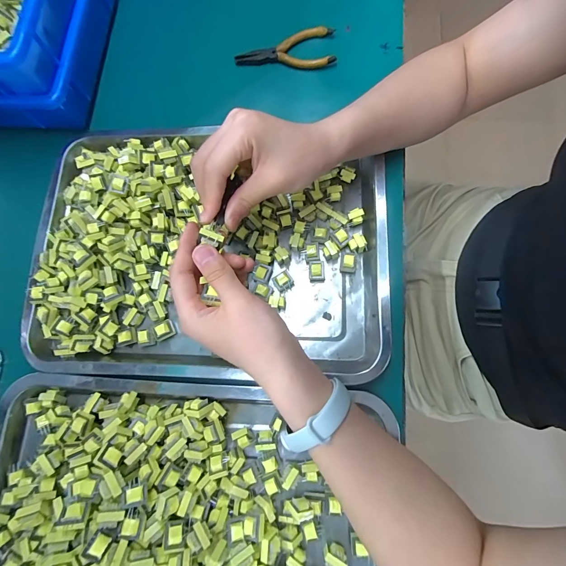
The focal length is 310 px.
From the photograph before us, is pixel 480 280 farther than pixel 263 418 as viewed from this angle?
Yes

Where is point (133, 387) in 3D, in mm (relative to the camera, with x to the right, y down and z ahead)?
(-148, 103, 312)

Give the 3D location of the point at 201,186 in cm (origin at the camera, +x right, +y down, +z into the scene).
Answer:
(-6.4, -7.5, 24.6)

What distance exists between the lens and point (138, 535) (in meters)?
0.255

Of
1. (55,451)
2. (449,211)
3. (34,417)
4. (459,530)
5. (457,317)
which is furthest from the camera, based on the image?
(449,211)

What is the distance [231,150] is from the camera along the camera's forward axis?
234 mm

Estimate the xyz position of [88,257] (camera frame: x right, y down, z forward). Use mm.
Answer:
(-200, -26, 323)

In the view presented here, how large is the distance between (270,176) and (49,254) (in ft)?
0.871

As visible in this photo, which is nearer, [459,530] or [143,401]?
[459,530]

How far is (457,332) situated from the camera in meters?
0.379

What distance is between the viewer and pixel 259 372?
233 millimetres

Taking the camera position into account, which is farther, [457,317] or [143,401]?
[457,317]

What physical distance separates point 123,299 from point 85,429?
12.8cm

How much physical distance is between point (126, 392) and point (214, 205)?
206 mm

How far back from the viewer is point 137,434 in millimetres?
292

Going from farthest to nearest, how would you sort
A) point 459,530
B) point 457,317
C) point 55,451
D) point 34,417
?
point 457,317 > point 34,417 > point 55,451 > point 459,530

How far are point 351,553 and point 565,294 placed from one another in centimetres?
30.5

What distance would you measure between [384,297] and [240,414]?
0.615 ft

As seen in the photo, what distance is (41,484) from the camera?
272 millimetres

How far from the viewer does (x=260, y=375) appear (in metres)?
0.233

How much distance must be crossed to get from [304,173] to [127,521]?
1.043ft

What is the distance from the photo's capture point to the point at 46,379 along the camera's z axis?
31.8 centimetres

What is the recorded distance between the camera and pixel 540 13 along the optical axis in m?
0.260
